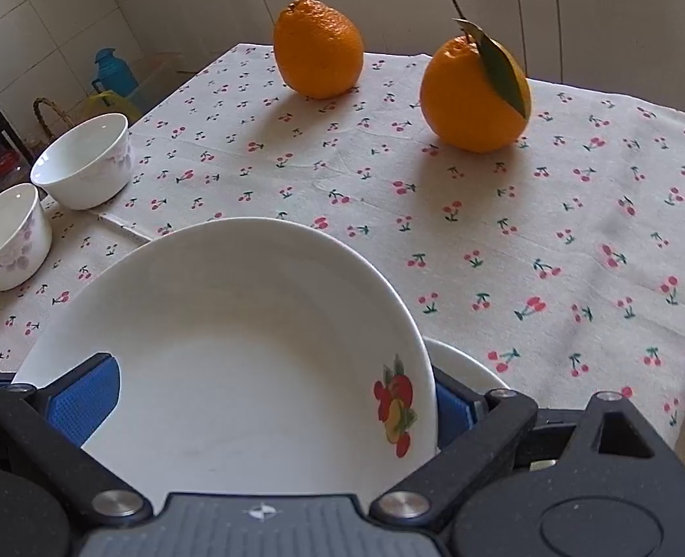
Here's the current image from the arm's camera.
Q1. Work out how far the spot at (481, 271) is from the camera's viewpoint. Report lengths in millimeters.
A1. 274 mm.

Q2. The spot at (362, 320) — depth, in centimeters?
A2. 14.9 cm.

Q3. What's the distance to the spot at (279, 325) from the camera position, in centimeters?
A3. 17.0 cm.

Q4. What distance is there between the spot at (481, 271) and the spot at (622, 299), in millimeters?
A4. 86 mm.

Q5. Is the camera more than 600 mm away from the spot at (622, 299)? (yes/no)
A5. No.

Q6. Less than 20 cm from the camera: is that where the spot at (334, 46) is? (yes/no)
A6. No.

